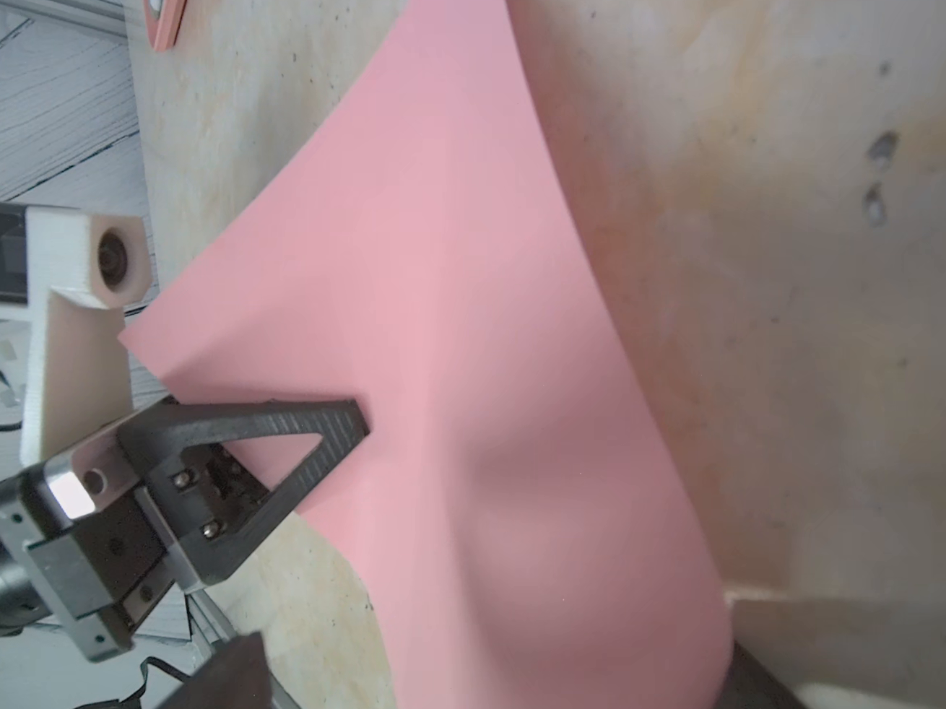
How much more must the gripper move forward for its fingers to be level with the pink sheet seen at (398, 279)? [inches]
about 3.5 inches
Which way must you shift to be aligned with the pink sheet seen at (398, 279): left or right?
left
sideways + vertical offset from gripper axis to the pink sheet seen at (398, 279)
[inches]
1.1 inches to the left, 1.6 inches up
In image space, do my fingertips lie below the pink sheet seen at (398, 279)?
yes
